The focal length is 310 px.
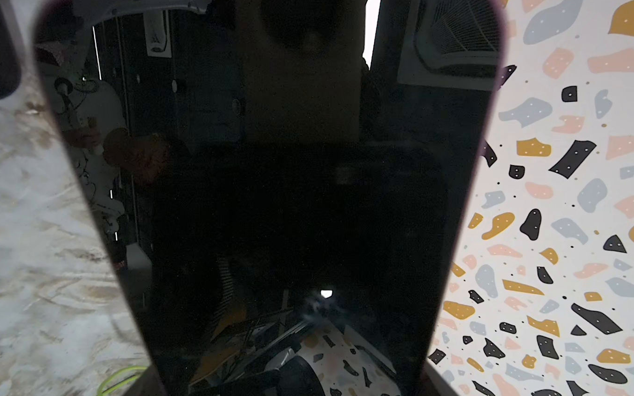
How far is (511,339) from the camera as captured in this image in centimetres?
60.5

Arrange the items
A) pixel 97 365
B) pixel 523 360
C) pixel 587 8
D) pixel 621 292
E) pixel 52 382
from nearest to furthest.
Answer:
pixel 52 382 → pixel 97 365 → pixel 587 8 → pixel 621 292 → pixel 523 360

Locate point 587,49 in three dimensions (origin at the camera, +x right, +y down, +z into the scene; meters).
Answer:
(0.312, -0.162, 0.392)

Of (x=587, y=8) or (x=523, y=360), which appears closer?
(x=587, y=8)

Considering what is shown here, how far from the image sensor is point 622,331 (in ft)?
1.59

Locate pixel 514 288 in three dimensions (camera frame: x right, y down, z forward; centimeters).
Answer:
(33.5, 14.6, 56.3)

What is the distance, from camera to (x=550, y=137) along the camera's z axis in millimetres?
449

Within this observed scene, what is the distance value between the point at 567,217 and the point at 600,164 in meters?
0.08

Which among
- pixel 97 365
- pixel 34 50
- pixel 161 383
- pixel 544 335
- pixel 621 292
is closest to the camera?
pixel 161 383

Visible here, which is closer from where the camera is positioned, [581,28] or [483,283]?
[581,28]

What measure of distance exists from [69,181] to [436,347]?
77.9 cm

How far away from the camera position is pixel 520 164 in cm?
48.5

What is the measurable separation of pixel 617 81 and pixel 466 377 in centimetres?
59.0

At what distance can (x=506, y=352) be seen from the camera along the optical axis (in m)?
0.62

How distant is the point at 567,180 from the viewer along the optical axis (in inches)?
17.94

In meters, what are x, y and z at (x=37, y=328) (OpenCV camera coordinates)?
(-0.166, 0.072, 0.172)

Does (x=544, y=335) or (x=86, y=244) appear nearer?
(x=86, y=244)

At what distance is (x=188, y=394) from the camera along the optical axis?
0.08m

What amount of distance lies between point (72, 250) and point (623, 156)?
0.57 meters

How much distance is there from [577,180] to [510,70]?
6.46 inches

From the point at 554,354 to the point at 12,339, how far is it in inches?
28.45

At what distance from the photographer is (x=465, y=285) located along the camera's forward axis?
623 mm

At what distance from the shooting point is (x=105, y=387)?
0.781 feet
